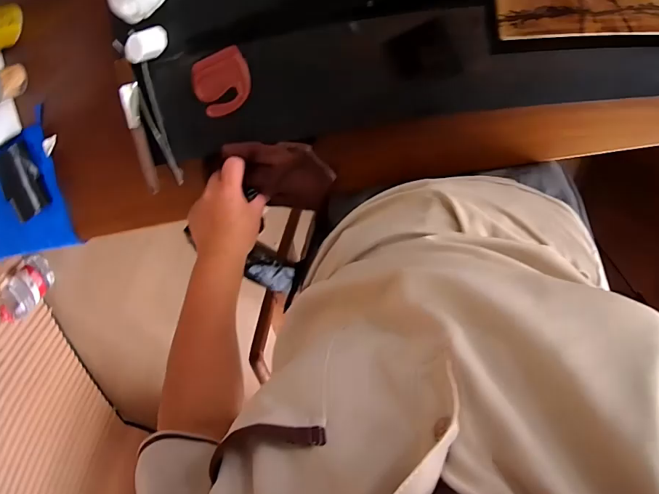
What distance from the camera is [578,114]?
0.47 meters

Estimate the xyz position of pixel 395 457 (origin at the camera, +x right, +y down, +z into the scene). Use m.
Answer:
(0.023, 0.094, 0.184)

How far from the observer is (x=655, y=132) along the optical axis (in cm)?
47.4

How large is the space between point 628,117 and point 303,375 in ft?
1.67

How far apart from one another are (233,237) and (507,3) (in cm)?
38.9

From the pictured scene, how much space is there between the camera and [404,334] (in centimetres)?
24.0

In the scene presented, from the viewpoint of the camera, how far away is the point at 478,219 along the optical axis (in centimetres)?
36.4

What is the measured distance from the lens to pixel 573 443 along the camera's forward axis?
0.481ft

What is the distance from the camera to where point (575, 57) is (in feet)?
1.38

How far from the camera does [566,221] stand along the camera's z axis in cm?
43.1

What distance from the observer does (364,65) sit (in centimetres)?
46.6

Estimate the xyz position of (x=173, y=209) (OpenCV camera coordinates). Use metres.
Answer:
(-0.219, -0.045, 0.592)

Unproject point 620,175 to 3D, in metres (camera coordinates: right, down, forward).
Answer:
(0.842, -0.202, 1.099)

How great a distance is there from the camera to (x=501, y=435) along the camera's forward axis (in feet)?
0.55
